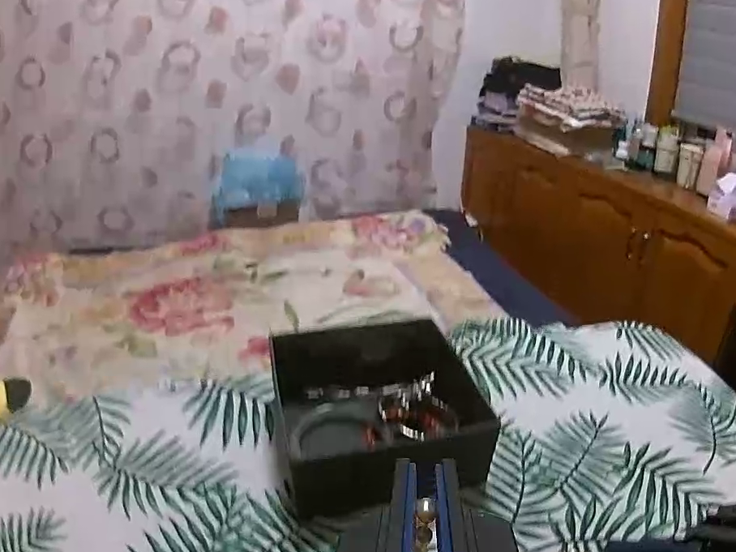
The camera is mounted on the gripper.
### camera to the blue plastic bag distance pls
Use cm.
From where the picture was taken, the blue plastic bag is about 188.2 centimetres away.

